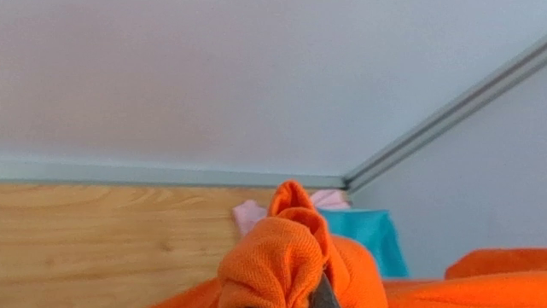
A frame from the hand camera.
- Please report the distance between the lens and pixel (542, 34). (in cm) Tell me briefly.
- In this image, the depth of pixel (542, 34) is roughly 79.4 cm.
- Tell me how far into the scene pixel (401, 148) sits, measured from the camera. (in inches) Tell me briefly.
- Pixel (401, 148) lies at roughly 39.1 in from the camera.
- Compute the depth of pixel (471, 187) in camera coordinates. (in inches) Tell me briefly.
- The estimated depth of pixel (471, 187) from the camera is 35.7 in.
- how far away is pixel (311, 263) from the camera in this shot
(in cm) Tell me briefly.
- The camera sees pixel (311, 263) at a depth of 11.9 cm.
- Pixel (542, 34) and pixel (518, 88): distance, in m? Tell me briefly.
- A string stretched from pixel (542, 34) to pixel (518, 88) would measure 0.093 m.
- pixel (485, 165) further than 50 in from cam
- No
